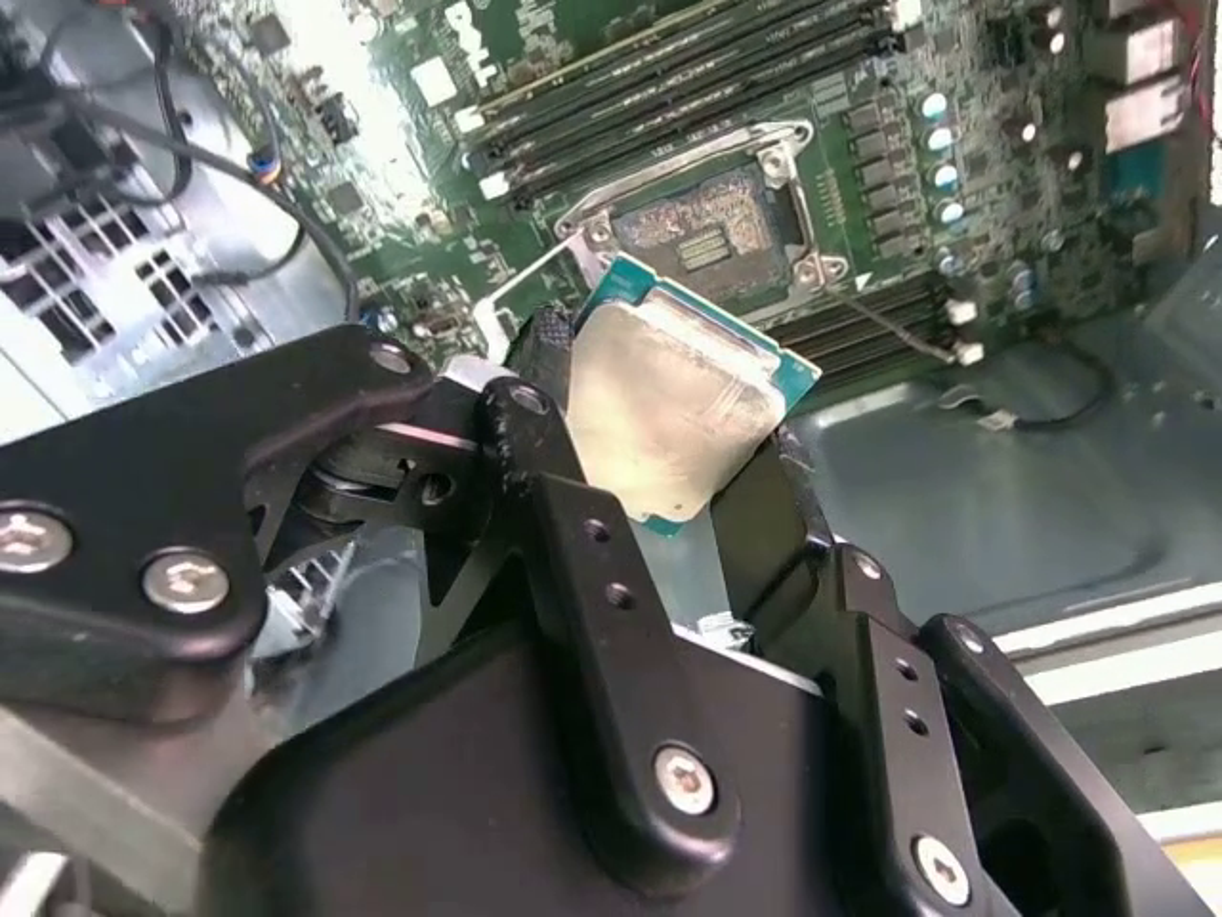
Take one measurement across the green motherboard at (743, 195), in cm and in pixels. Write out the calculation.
Actual size ≈ 32.6 cm
Edge pixels: (294, 195), (1190, 195)
Size in pixels = 1190 - 294 = 896 px
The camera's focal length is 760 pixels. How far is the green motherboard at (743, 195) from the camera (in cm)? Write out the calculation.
Distance = focal length * actual size / size in pixels = 760 * 32.6 / 896 = 27.7 cm
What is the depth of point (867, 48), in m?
0.256
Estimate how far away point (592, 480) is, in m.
0.156
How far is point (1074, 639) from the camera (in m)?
0.211
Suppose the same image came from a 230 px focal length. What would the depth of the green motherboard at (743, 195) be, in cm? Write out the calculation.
Distance = focal length * actual size / size in pixels = 230 * 32.6 / 896 = 8.4 cm
